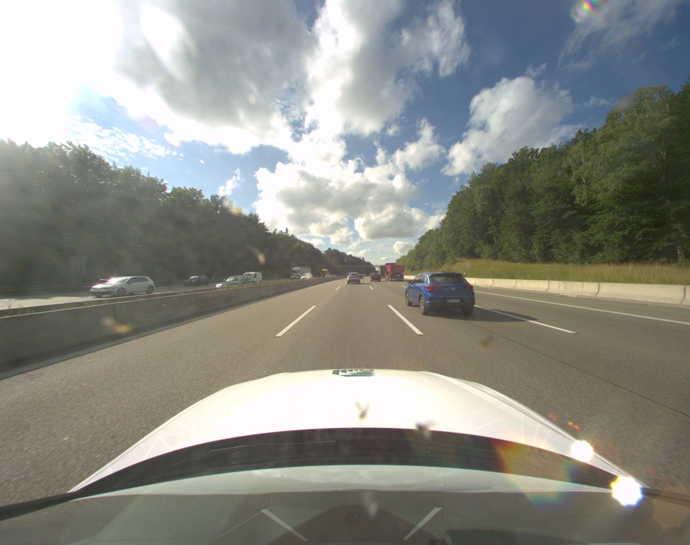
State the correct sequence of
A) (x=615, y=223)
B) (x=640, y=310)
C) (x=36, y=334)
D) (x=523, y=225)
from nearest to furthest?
(x=36, y=334), (x=640, y=310), (x=615, y=223), (x=523, y=225)

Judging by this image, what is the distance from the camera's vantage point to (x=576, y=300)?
12.8 m

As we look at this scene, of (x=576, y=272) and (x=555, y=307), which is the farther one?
(x=576, y=272)

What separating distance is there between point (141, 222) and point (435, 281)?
6455cm

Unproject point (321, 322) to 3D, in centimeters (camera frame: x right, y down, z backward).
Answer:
(-87, 158, -792)

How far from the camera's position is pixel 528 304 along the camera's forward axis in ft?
38.3

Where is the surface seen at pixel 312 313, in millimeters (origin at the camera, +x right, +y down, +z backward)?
(-1452, 1621, -10065)

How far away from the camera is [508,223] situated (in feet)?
133

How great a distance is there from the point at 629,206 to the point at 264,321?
36224mm

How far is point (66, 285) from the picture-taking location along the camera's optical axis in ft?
92.3

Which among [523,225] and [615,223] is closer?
[615,223]

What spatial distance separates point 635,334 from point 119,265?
1907 inches

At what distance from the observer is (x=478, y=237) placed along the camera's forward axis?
58587 millimetres

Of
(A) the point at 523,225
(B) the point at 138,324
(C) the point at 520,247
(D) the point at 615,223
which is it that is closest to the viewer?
(B) the point at 138,324

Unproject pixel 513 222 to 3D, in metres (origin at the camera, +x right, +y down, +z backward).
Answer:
(25.32, -7.49, -40.04)

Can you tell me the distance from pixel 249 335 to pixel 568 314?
10.2 metres

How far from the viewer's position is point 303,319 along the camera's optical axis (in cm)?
855

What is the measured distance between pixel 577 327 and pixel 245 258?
266 feet

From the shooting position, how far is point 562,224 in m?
33.7

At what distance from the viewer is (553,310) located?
968cm

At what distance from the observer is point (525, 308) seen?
34.2ft

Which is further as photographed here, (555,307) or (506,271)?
(506,271)

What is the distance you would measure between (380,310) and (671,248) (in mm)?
32846
